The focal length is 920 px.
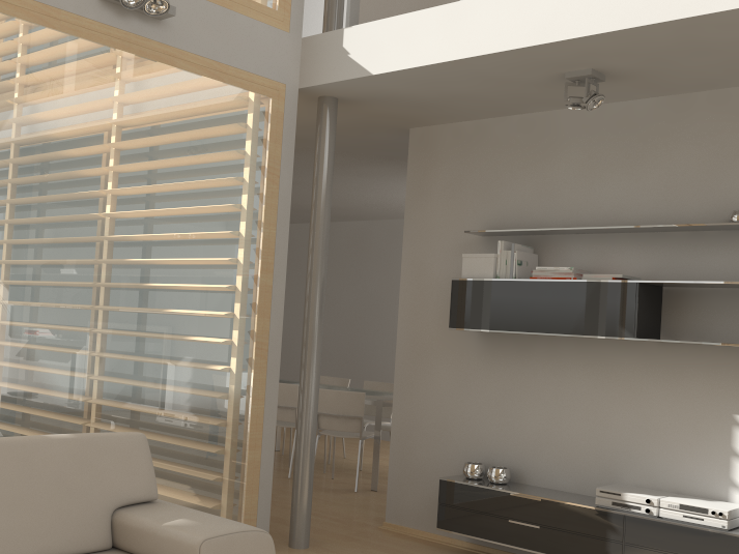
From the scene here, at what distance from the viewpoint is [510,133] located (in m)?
5.72

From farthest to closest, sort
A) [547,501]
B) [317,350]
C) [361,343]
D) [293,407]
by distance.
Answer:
[361,343]
[293,407]
[317,350]
[547,501]

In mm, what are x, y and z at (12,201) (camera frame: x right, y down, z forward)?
(-1585, -336, 4097)

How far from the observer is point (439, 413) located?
589 centimetres

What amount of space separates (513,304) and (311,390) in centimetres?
129

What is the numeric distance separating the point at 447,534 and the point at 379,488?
76.8 inches

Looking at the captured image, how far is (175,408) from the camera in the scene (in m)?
4.76

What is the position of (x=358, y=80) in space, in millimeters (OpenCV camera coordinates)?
(-63, -1094, 5147)

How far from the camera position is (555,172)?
18.0 ft

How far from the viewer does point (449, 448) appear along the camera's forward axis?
581cm

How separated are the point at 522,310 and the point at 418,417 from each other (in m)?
1.22

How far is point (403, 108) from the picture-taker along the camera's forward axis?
225 inches

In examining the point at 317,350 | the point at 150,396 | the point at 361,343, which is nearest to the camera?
the point at 150,396

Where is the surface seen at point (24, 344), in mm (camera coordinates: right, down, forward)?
(-1557, 304, 4141)

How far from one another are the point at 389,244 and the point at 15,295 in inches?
293

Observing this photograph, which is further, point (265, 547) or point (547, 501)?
point (547, 501)

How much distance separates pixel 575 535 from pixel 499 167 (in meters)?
2.27

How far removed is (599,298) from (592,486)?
43.0 inches

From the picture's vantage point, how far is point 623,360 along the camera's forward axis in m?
5.09

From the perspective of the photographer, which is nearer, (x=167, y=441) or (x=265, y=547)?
(x=265, y=547)

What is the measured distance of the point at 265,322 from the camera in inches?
206

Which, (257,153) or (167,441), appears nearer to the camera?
(167,441)

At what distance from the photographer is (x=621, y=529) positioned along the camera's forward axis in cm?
469
